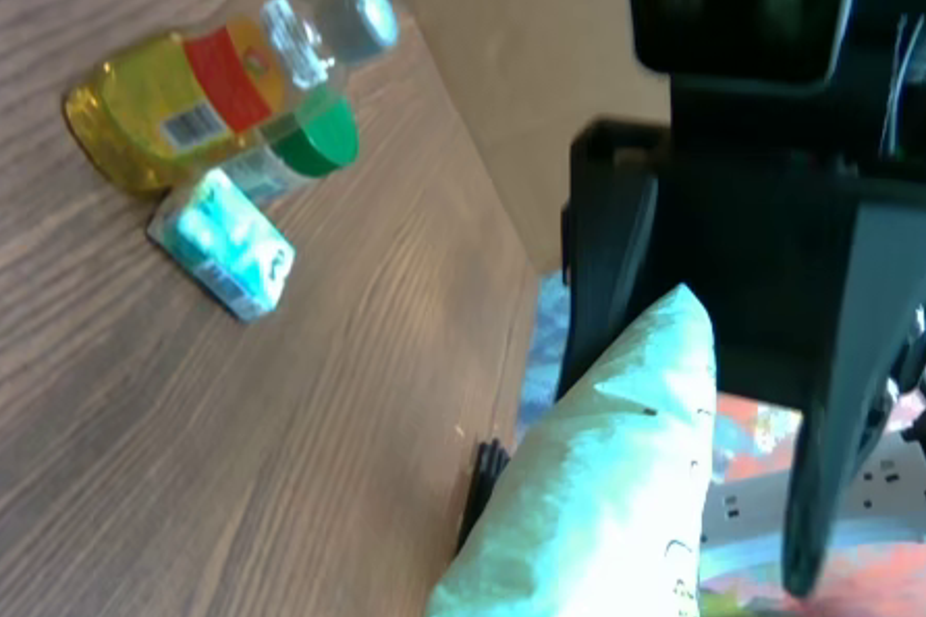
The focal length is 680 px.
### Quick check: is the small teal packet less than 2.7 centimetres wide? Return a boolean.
false

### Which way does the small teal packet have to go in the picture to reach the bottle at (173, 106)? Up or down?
up

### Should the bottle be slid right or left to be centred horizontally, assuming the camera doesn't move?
right

